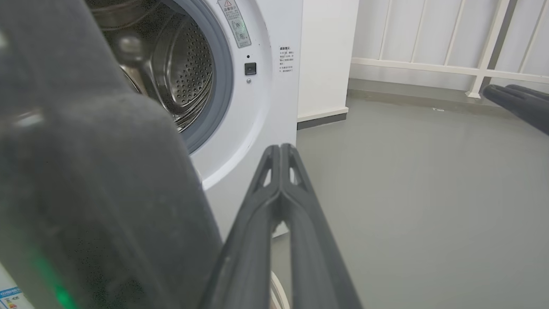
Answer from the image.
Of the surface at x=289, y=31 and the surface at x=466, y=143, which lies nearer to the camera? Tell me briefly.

The surface at x=289, y=31, by the look of it.

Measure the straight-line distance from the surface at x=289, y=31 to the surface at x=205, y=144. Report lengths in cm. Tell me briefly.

Close to 26.2 cm.

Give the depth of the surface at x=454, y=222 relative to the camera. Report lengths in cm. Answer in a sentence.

It's about 77.5 cm away.

